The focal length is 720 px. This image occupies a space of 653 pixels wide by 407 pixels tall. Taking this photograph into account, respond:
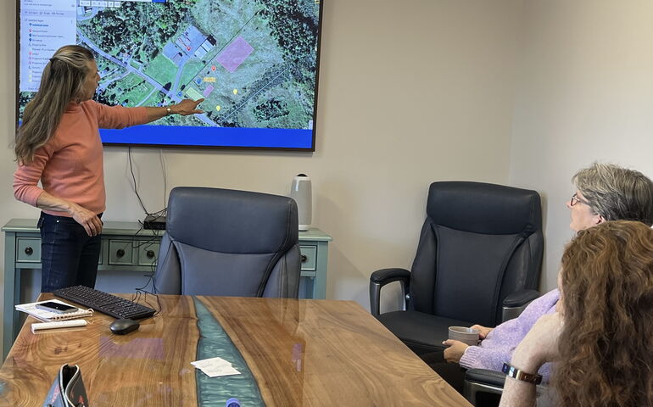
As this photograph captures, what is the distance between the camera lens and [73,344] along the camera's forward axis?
186 cm

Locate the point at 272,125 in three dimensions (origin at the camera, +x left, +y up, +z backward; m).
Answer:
(0.30, 0.43, -3.95)

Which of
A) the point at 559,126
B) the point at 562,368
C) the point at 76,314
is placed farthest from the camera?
the point at 559,126

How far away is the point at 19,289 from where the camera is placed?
12.1ft

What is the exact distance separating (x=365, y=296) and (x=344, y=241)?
0.35 metres

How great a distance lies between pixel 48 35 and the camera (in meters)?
3.71

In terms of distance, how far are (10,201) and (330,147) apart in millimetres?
1743

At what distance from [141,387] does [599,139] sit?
7.91 feet

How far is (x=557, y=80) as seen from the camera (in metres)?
3.66

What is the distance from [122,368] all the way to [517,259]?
94.4 inches

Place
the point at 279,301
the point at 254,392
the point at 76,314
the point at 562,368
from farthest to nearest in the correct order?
the point at 279,301
the point at 76,314
the point at 254,392
the point at 562,368

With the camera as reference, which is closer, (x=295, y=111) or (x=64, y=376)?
(x=64, y=376)

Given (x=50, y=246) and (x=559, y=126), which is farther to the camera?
(x=559, y=126)

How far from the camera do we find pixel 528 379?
4.83 feet

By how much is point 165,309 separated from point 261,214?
604 millimetres

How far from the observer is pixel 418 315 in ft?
11.8

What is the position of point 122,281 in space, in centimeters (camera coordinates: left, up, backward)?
(113, -44, -397)

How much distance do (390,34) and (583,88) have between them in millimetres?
1151

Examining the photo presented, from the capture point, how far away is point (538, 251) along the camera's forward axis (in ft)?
11.7

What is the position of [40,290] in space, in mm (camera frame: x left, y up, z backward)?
(1546, -469, -3863)

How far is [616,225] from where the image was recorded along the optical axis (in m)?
1.23

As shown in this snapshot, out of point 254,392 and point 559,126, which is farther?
point 559,126

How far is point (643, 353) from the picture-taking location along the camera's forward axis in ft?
3.78
